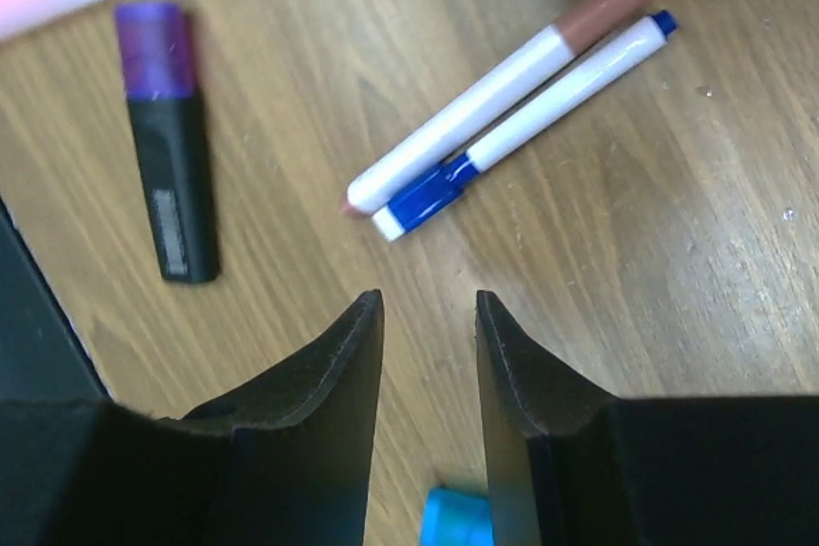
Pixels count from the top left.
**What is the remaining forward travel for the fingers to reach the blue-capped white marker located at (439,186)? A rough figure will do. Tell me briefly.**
Looks like 48 millimeters.

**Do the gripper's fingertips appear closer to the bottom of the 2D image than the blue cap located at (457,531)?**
No.

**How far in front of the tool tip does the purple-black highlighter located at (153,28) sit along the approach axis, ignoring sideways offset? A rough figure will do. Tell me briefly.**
97 millimeters.

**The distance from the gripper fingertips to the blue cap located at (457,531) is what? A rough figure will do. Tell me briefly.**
approx 112 millimeters

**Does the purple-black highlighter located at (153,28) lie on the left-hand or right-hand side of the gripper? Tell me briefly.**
My answer: left.

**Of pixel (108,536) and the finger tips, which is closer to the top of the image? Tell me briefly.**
The finger tips are nearer the top of the image than pixel (108,536).

